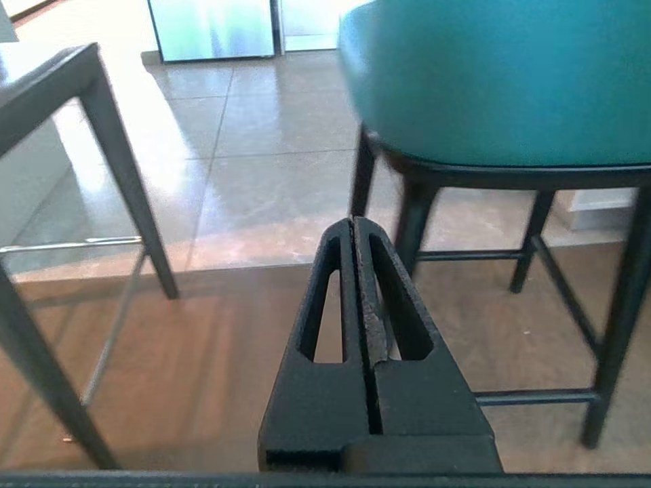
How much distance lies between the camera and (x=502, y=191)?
132.1 centimetres

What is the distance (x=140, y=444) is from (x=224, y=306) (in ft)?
1.09

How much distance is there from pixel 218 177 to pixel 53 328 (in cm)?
67.5

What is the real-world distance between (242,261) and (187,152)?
65.3 cm

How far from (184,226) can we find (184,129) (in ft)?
2.12

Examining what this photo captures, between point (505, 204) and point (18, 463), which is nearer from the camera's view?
point (18, 463)

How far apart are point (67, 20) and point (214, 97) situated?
2059 millimetres

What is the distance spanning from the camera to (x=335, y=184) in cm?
137.6

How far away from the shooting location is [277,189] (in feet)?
4.46

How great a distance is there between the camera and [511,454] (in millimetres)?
731

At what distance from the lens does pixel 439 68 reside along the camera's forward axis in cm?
34.1

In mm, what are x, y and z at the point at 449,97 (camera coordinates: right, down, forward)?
(101, -119, 356)

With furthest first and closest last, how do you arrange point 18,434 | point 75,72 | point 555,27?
point 18,434 → point 75,72 → point 555,27

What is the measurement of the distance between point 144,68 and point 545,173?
2.38m

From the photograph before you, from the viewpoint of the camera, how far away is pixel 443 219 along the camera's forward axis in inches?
48.37

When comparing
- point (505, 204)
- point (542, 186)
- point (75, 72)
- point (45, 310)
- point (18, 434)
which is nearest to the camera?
point (542, 186)

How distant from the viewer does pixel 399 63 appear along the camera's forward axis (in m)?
0.36

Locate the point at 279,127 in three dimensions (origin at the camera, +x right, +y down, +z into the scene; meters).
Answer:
(-0.181, -0.457, 1.702)

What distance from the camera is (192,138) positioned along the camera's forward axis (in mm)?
1641

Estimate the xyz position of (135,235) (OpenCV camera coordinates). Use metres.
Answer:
(-0.526, -0.023, 1.186)

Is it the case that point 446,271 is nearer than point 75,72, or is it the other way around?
point 75,72

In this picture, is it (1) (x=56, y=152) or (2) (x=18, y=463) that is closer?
(2) (x=18, y=463)

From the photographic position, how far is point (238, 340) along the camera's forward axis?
3.015 feet
